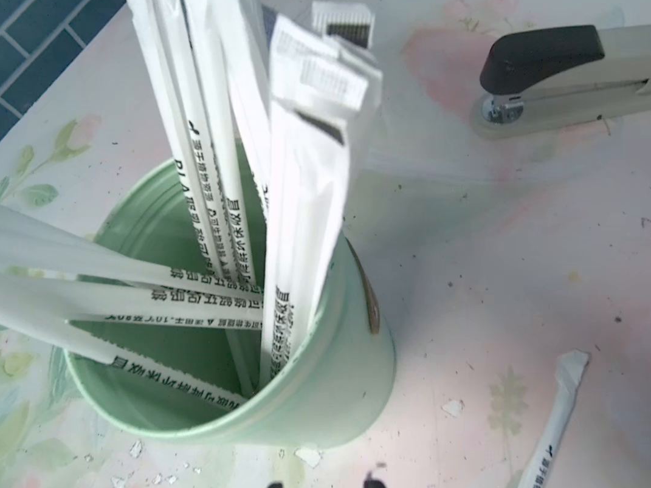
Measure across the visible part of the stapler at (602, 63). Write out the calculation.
Physical size ≈ 6.0 cm
Edge pixels: (596, 29), (613, 116)
Size in pixels = √((613 - 596)² + (116 - 29)²) = 89 px
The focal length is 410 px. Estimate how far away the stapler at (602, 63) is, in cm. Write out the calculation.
Distance from the camera = focal length × physical size / size in pixels = 410 × 6.0 / 89 = 27.6 cm
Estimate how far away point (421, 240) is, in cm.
29.2
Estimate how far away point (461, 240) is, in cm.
28.4
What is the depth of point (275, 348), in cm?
16.2
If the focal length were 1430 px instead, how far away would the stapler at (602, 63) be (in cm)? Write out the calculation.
Distance from the camera = focal length × physical size / size in pixels = 1430 × 6.0 / 89 = 96.4 cm
